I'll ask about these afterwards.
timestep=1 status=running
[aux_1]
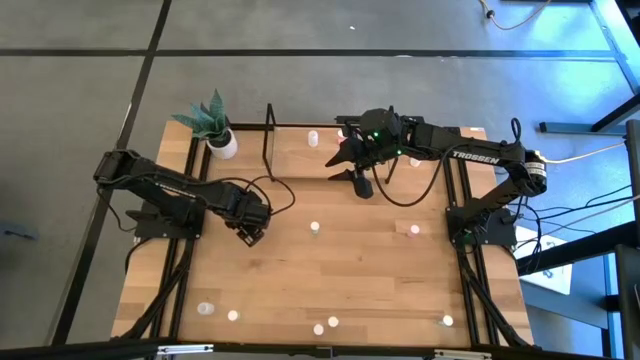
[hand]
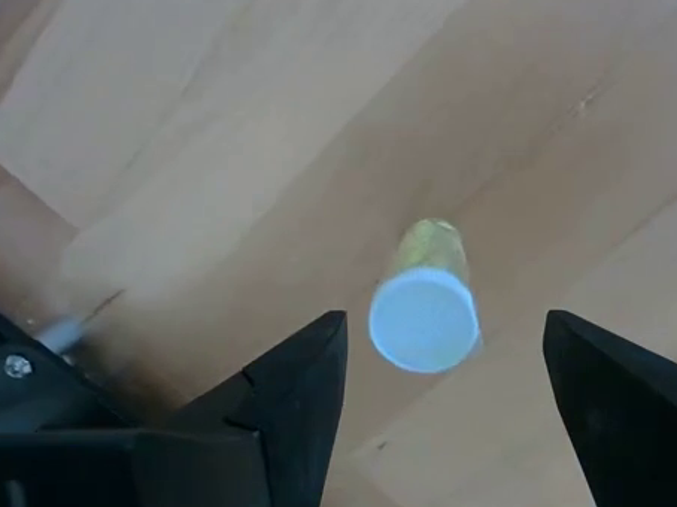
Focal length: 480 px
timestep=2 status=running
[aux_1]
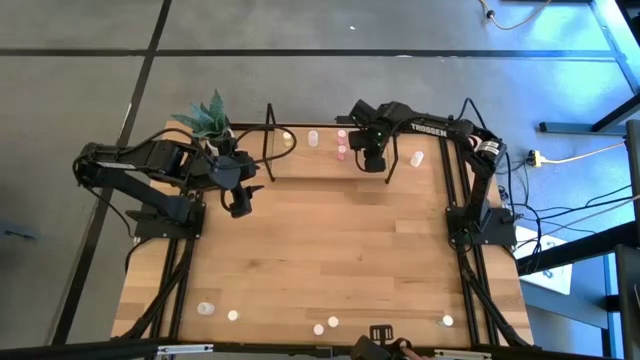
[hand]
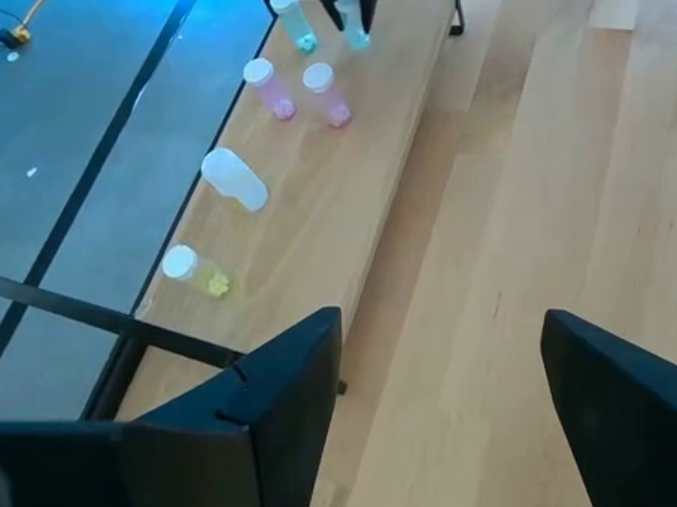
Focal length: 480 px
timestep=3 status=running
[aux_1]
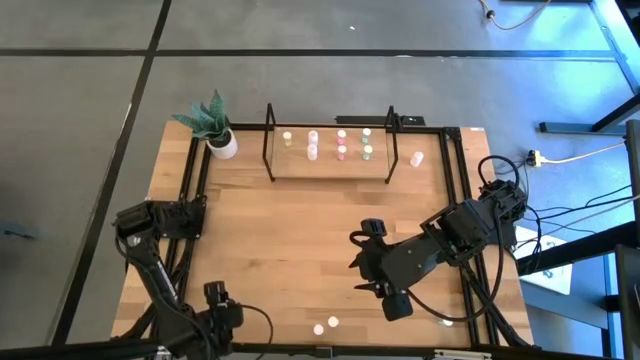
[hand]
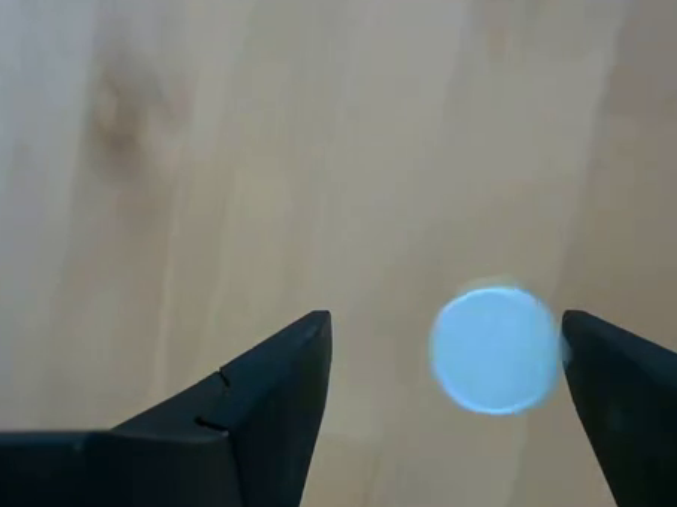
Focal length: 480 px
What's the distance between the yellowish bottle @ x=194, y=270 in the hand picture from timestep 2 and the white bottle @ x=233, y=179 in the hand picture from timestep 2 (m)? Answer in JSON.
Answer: {"answer_m": 0.083}
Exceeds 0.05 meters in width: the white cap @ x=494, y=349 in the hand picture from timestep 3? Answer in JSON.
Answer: {"answer": false}
